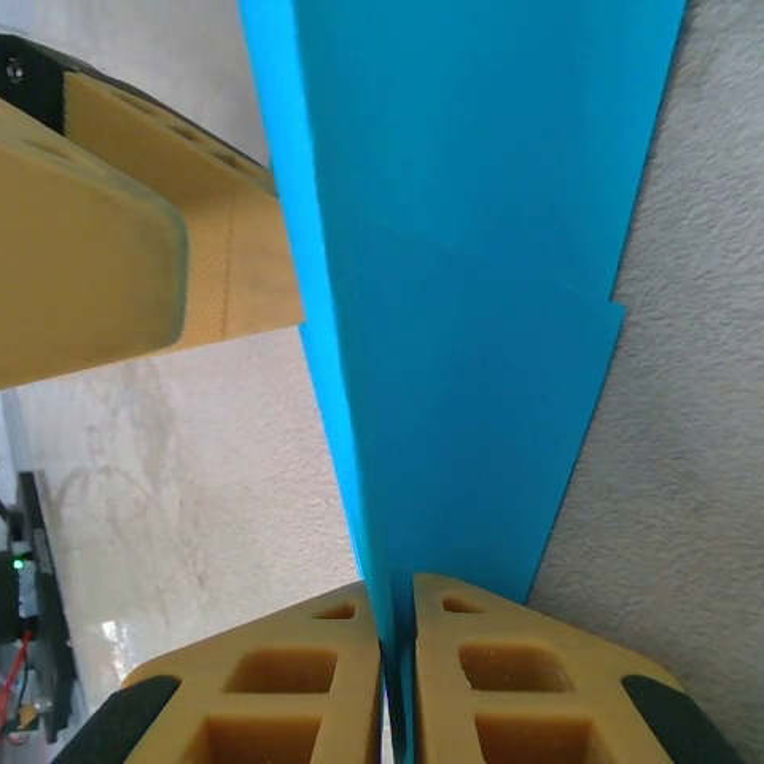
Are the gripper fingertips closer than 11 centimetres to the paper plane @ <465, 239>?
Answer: Yes.
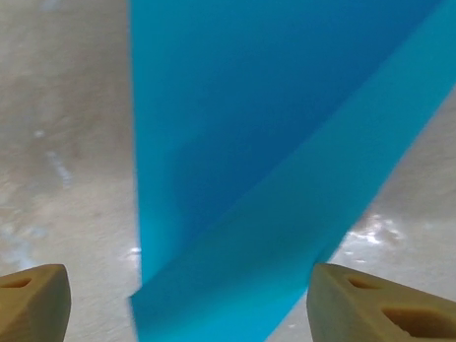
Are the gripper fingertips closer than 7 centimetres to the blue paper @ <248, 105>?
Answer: Yes.
